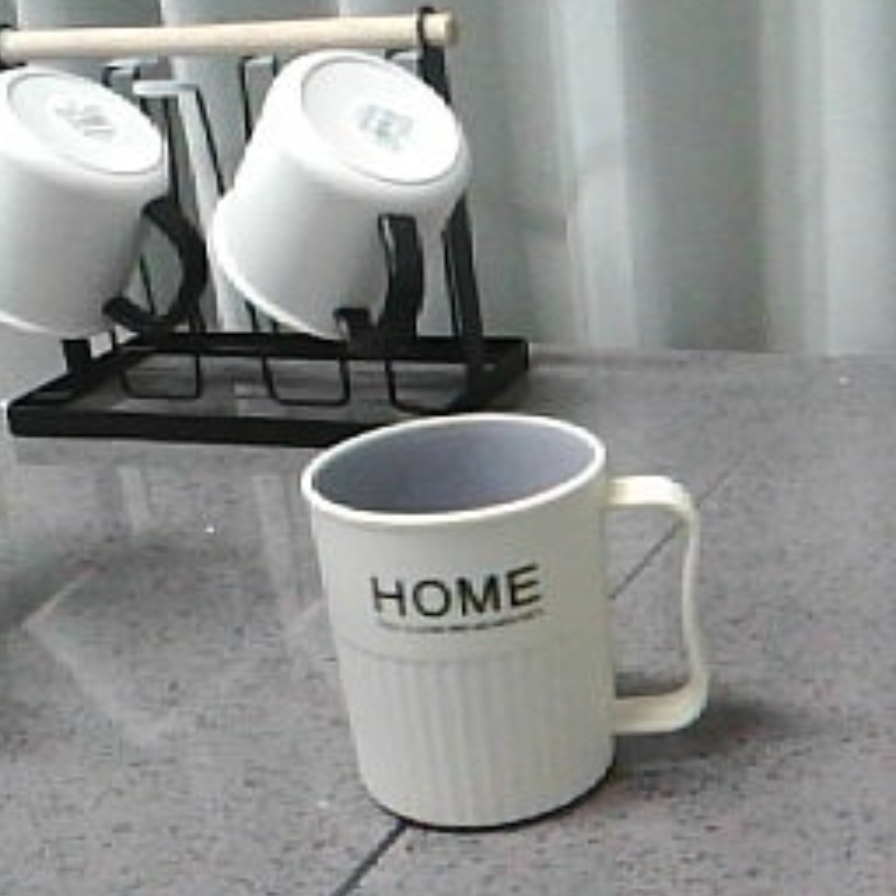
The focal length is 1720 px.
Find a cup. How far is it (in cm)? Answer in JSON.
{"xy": [456, 526], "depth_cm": 43.6}
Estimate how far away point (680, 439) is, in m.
0.754
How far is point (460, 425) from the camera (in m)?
0.501
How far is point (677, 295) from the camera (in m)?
0.880
